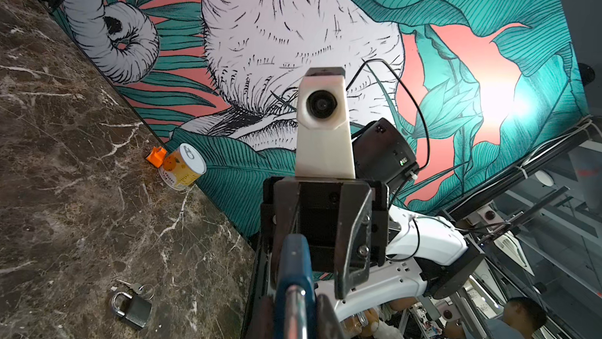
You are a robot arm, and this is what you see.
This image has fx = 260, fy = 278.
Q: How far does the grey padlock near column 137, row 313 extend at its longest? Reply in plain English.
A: Roughly 5.1 cm at its longest.
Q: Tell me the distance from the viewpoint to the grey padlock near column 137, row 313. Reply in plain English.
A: Close to 32.6 cm.
